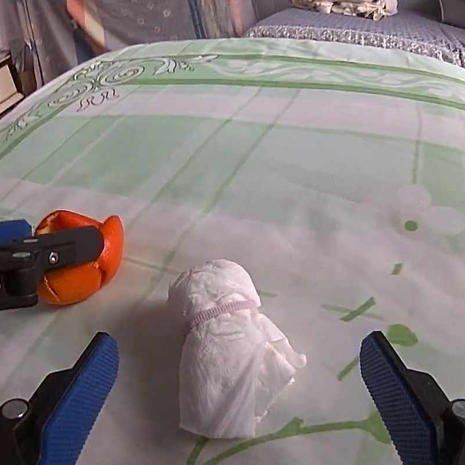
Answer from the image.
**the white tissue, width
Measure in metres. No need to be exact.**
0.04 m.

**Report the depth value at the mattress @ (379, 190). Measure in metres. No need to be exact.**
0.23 m.

